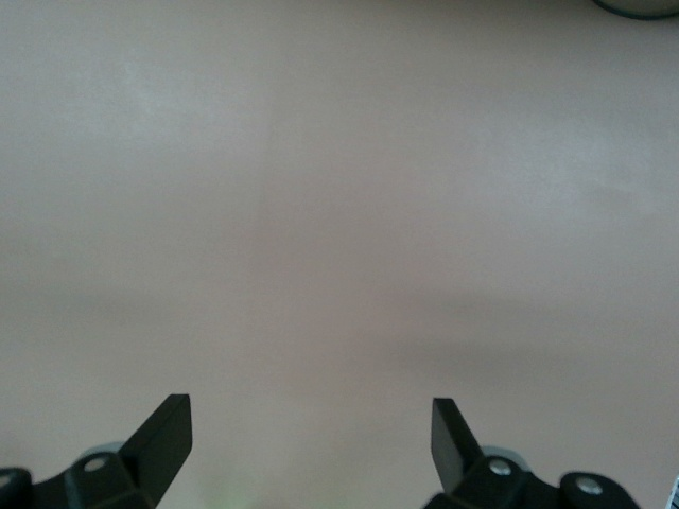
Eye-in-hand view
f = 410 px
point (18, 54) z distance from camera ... 53.6cm
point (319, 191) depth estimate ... 58.3cm
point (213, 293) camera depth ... 60.4cm
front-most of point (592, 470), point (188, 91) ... Point (188, 91)
